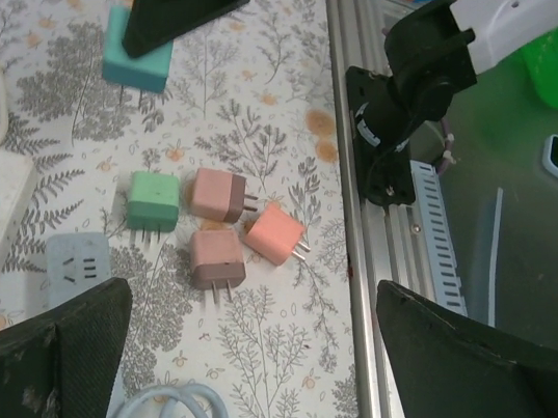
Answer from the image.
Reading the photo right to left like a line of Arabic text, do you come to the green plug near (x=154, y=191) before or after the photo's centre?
After
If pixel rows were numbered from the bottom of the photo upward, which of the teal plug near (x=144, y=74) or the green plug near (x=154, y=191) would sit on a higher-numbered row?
The teal plug
